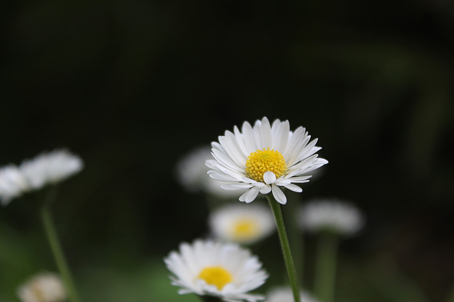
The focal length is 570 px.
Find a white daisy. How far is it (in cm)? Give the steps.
Pixel: (264, 159)
Edge pixels: (206, 164), (326, 160)
Size in the image = sqrt((326 - 206)^2 + (164 - 160)^2) = 120 px
True size ≈ 2.4 cm
Distance from the camera = focal length * true size / size in the image = 570 * 2.4 / 120 = 11.4 cm
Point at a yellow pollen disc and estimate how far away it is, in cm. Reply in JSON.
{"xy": [265, 164], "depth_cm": 11.3}
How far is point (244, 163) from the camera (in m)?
0.117
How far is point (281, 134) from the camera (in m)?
0.116
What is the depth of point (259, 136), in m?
0.117
